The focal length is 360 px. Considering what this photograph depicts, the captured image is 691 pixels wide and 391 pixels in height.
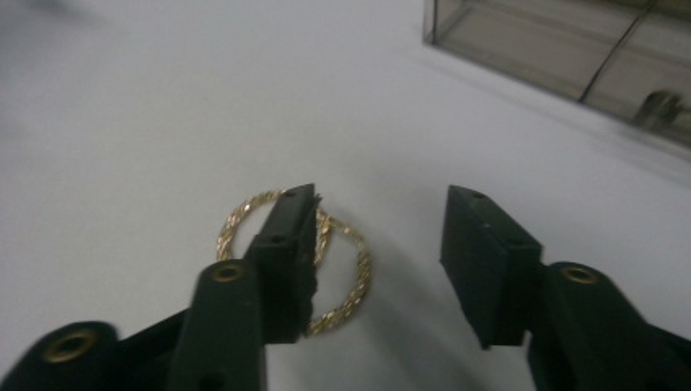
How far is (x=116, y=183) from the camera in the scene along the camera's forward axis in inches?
6.37

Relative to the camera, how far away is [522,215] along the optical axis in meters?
0.127

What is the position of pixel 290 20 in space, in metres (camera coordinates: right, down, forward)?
(-0.032, -0.104, 0.210)

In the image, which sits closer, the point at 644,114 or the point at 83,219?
the point at 644,114

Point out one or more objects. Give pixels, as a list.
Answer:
- hoops (326, 261)

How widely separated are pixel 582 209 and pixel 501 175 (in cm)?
3.0

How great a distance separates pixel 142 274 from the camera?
136 millimetres

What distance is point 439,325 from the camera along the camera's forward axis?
11.2 cm

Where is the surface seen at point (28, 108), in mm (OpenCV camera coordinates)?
(-179, -49, 200)

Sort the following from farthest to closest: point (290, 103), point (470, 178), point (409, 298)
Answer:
point (290, 103), point (470, 178), point (409, 298)

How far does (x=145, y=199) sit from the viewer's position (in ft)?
0.507

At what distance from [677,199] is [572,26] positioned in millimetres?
96

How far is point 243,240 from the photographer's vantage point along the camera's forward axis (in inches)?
5.40

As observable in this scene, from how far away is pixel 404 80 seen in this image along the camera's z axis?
171 mm

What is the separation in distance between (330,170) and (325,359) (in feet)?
0.239

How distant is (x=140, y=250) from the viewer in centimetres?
14.2

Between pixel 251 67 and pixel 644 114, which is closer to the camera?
pixel 644 114

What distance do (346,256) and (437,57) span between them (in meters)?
0.112
